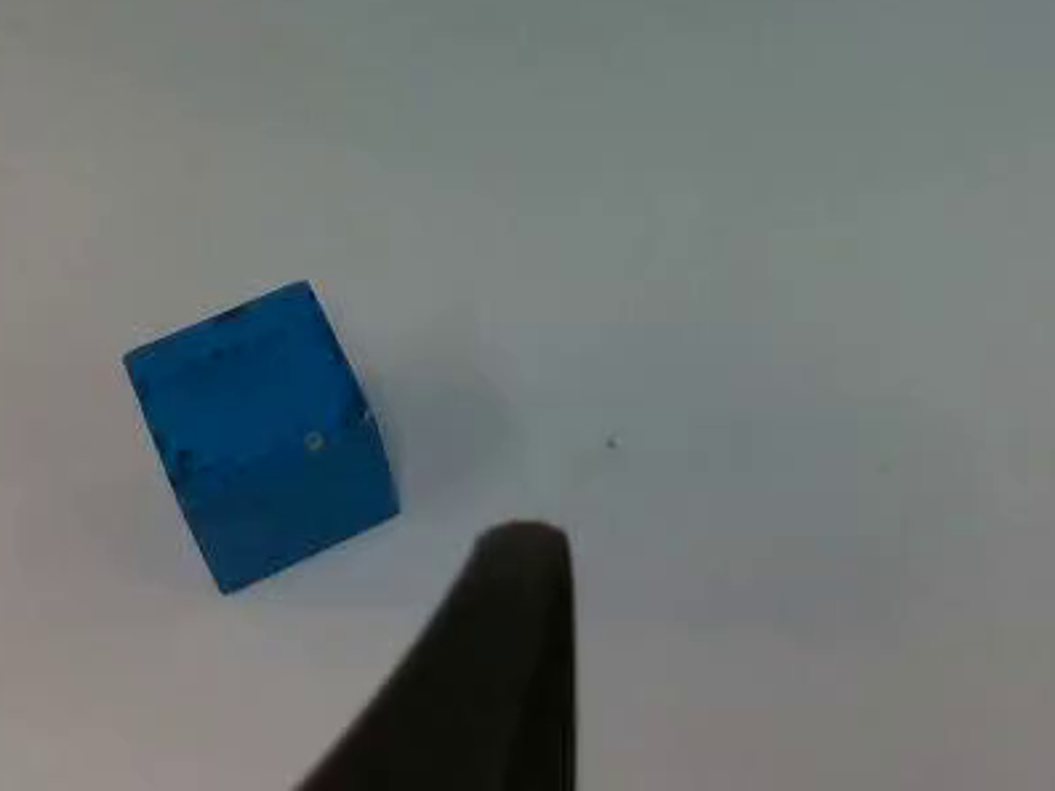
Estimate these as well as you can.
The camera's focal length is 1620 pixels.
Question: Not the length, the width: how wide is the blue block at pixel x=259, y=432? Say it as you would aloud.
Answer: five centimetres

